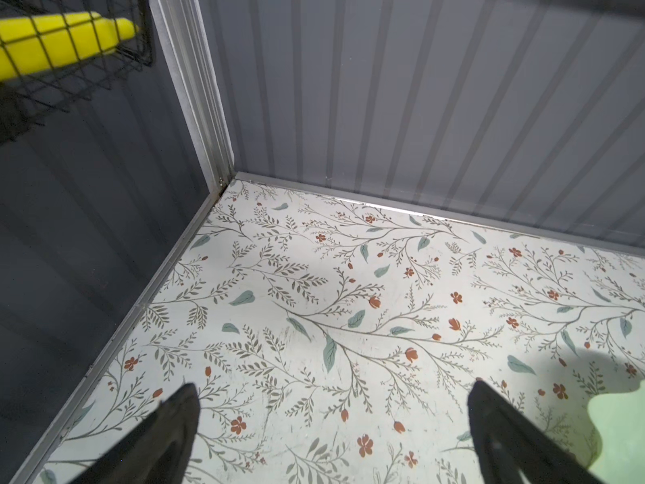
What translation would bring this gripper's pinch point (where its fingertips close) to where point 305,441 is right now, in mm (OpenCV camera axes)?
(-19, 133, 175)

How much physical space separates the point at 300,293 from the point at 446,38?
0.355 metres

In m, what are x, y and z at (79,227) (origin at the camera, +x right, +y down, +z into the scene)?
(-0.263, -0.015, 0.306)

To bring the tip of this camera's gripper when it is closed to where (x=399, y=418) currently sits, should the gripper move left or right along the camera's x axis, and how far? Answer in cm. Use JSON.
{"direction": "right", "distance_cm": 7.9}

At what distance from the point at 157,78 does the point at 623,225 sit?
2.515ft

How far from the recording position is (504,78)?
344mm

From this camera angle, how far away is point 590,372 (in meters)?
0.315

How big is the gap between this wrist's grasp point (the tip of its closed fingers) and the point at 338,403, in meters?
0.225

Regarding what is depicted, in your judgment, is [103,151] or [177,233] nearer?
[103,151]

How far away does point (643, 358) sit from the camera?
0.326 metres

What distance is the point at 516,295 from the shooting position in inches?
14.84

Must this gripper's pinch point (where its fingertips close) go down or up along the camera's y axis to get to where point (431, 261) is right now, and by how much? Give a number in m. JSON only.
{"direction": "up", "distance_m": 0.023}

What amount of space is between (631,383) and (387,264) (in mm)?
313

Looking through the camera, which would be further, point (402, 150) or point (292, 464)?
point (402, 150)

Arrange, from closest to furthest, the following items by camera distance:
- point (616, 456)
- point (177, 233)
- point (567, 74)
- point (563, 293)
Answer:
point (616, 456) < point (567, 74) < point (563, 293) < point (177, 233)

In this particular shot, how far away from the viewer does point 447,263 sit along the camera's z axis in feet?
1.336

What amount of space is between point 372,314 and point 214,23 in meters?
0.429

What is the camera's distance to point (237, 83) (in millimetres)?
432

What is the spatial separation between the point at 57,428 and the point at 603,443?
0.528 metres

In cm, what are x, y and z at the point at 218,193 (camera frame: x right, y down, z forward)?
(-19.9, -8.6, 53.2)

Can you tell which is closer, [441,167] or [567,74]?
[567,74]

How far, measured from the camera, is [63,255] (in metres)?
0.293

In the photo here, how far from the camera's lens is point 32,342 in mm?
278

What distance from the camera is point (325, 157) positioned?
19.34 inches

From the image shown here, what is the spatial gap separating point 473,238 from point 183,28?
1.693 ft

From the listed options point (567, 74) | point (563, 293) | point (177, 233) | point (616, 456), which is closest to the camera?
point (616, 456)

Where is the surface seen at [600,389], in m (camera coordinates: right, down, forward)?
(0.325, 0.160, 0.303)
